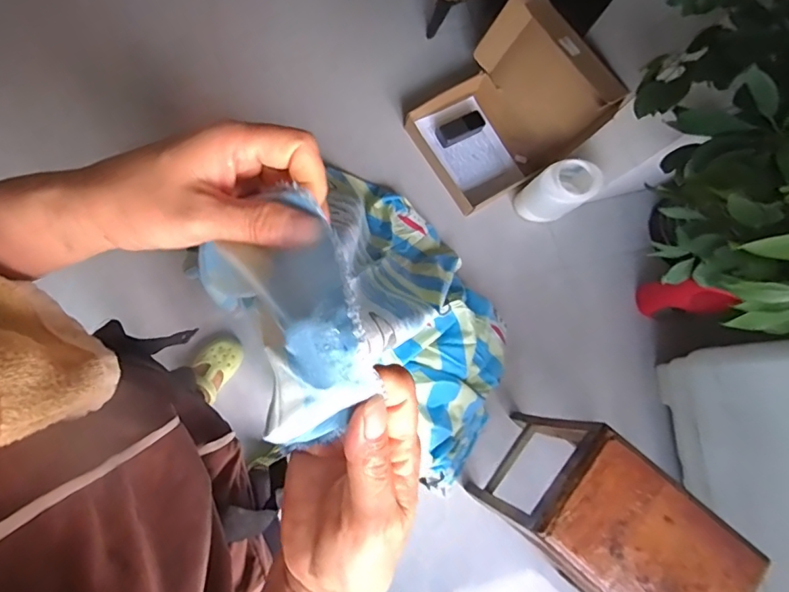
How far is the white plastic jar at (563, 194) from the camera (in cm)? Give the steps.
Edge pixels: (517, 214), (598, 167)
Physical size ≈ 23.9 cm
Size in pixels = √((598 − 517)² + (214 − 167)²) = 94 px
Focal length ≈ 500 px
Distance from the camera = focal length × physical size / size in pixels = 500 × 23.9 / 94 = 127.1 cm
